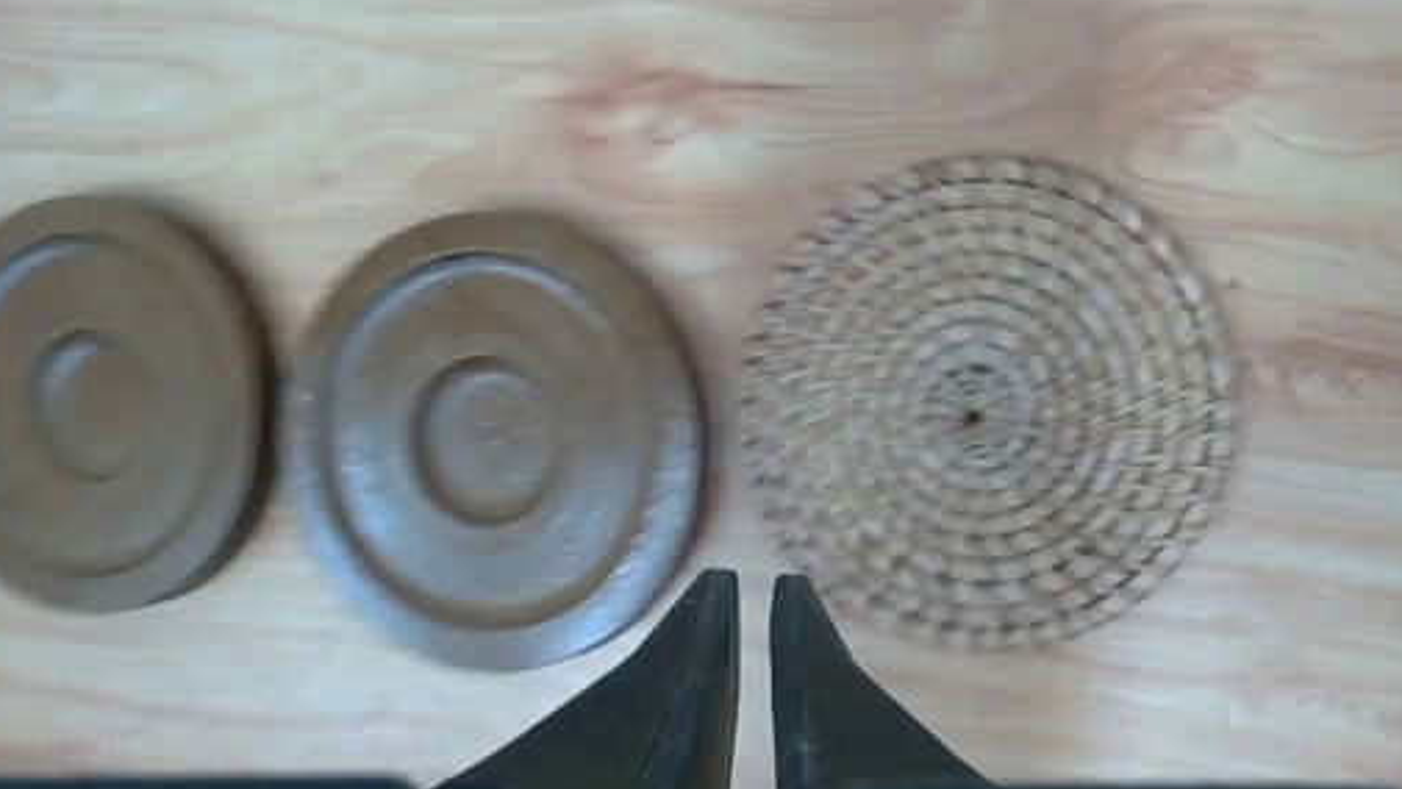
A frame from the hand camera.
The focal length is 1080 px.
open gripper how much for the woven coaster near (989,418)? 10.6 cm.
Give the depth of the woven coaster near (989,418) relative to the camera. 23.4 cm.
